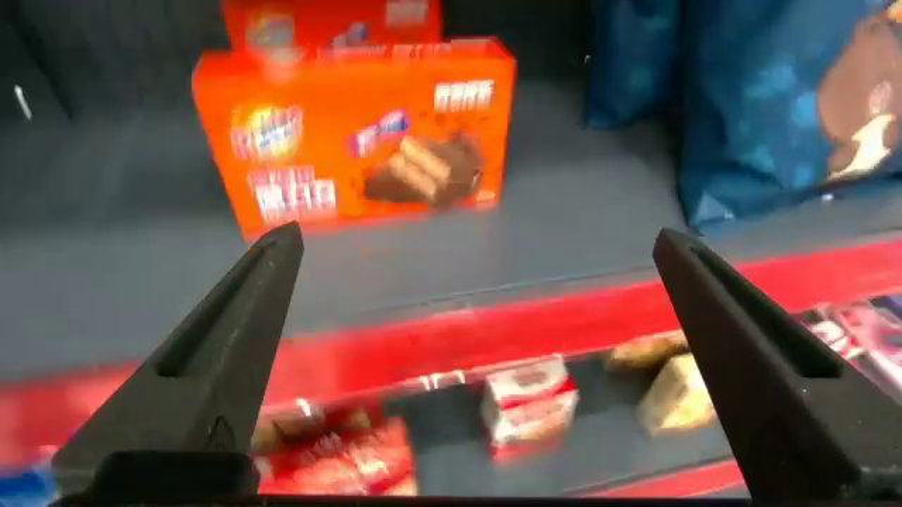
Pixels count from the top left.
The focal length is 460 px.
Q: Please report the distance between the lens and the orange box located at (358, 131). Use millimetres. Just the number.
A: 282
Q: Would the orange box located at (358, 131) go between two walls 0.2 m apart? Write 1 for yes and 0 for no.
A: 1
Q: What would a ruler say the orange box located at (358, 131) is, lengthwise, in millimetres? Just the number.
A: 179
